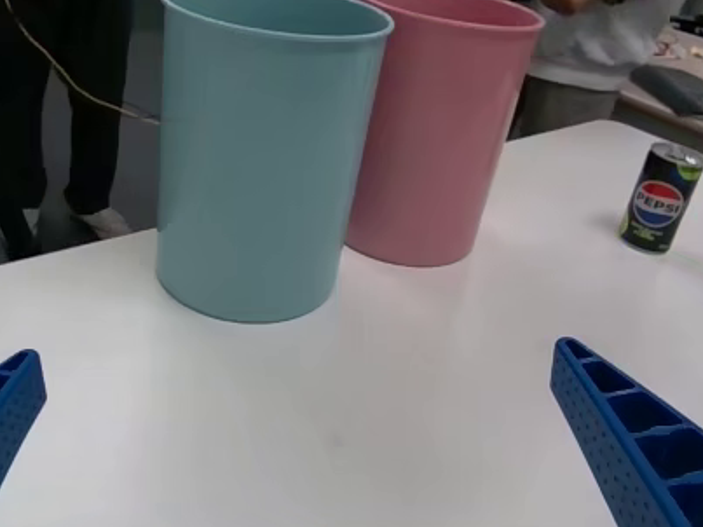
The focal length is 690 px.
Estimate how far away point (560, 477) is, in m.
0.40
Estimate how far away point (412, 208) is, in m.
0.55
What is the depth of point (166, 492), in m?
0.34
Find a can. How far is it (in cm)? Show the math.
Pixel: (660, 199)
Edge pixels: (642, 250), (681, 147)
Size in the image = sqrt((681 - 642)**2 + (250 - 147)**2) = 110 px
Physical size ~ 10.7 cm
Depth = focal length * physical size / size in the image = 690 * 10.7 / 110 = 67.1 cm
